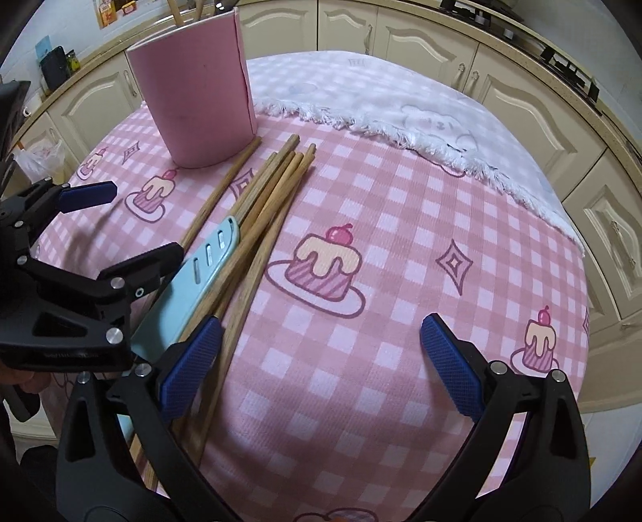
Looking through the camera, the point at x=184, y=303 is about 11 cm away.
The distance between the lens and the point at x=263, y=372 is 11 cm.
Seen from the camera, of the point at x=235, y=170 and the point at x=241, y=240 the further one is the point at x=235, y=170.
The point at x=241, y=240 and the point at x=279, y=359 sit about 7 cm from each other.
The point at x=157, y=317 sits 11 cm from the camera.
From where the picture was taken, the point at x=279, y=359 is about 11 cm away.
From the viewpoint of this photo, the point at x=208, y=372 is 10 cm away.
